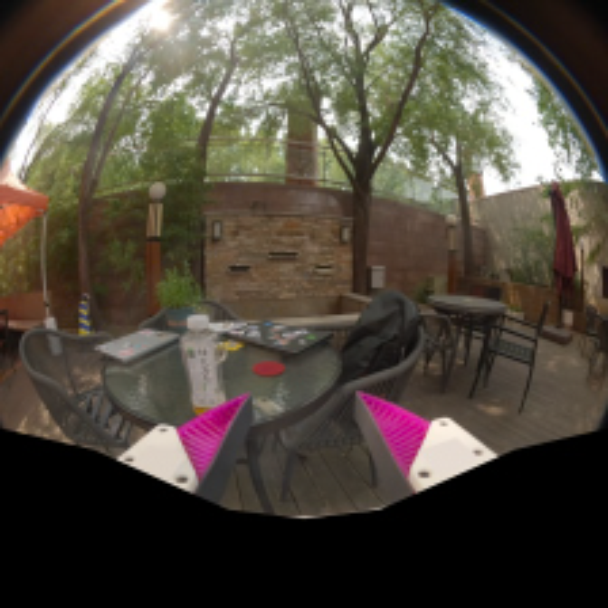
Q: In three-dimensional space, how far apart are the brick wall at (278,259) and pixel (158,172)? Tell me briefly.
A: That's roughly 2.34m.
Q: Depth estimate for the pale upright container at (204,370), please. Tell me briefly.
A: Roughly 0.38m from the viewpoint.
Q: What distance separates the brick wall at (278,259) from the camera? Tell me briefly.
A: Estimated at 3.71m.
